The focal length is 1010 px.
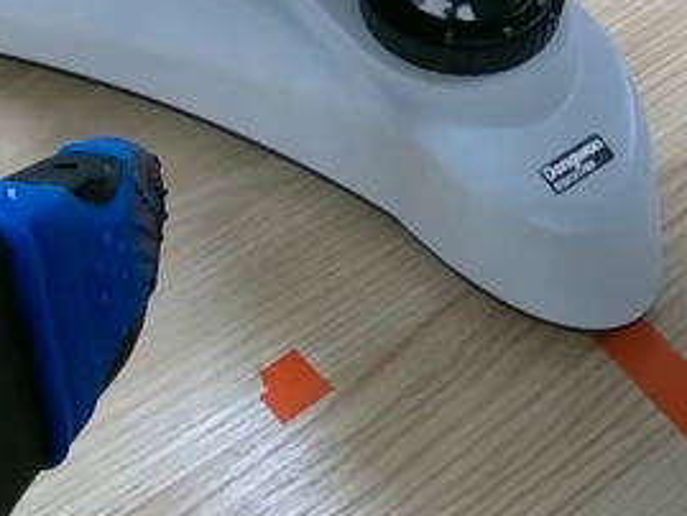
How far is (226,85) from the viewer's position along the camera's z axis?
343 mm

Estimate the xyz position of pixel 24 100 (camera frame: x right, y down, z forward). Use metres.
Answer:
(-0.124, -0.062, 0.391)

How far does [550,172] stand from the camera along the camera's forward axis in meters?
0.299

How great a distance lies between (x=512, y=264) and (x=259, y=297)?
88 mm

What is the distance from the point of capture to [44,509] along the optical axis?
0.306 metres

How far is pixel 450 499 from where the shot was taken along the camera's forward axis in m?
0.307

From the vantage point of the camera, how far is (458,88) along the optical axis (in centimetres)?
30.0

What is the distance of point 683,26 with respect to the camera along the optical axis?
409mm

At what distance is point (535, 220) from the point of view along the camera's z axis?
0.297 m

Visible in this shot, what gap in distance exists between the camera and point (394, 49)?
303 millimetres

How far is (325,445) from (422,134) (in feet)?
0.331

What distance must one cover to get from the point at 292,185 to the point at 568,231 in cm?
11.2

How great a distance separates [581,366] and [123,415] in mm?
147

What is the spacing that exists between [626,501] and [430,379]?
0.070 meters

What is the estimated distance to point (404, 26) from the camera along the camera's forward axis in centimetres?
29.6

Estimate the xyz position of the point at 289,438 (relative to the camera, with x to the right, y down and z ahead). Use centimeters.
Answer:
(-1.6, 5.6, 31.7)

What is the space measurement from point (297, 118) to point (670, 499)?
16.7cm

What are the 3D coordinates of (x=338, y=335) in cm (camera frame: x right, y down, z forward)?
(-0.1, 2.5, 33.5)
